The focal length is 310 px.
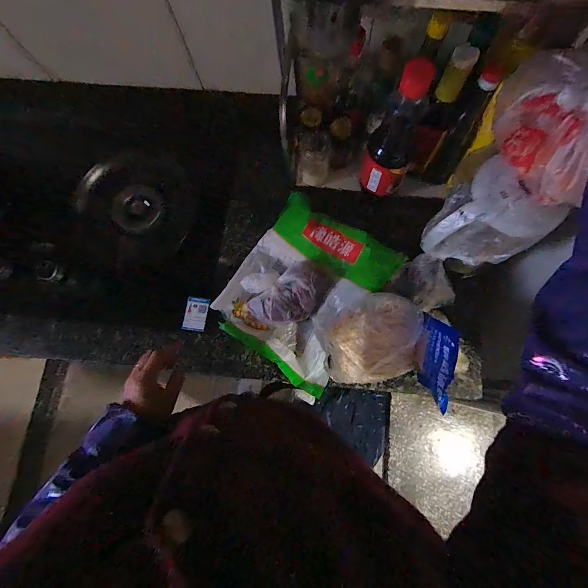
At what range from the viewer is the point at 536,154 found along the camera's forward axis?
1.205ft

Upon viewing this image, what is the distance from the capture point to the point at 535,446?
22.8cm

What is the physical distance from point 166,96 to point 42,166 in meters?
0.27

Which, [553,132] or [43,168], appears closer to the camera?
[553,132]

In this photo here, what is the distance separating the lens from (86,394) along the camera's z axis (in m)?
0.66

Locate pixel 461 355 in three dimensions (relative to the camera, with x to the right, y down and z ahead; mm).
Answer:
(328, 120, 590)

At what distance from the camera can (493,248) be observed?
460 mm

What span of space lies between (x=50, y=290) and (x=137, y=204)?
22.0cm

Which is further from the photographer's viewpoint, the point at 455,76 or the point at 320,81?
the point at 320,81

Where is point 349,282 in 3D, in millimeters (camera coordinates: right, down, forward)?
(104, -21, 565)

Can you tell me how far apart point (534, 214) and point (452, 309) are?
0.26 meters

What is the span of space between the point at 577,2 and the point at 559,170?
19.0 centimetres

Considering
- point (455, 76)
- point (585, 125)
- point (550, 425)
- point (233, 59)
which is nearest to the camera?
point (550, 425)

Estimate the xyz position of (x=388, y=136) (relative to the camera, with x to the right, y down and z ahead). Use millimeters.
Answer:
(157, -261, 506)

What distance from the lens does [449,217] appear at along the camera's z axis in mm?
451

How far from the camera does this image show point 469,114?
1.609ft

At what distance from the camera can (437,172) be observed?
1.854 ft

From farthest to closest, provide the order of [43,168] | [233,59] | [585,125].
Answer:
[233,59] → [43,168] → [585,125]

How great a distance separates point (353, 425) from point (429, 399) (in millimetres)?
346

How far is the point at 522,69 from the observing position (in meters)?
0.38

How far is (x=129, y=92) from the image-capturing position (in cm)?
60.1

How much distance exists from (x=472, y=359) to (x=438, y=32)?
0.54 meters

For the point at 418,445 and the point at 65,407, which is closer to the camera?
the point at 65,407
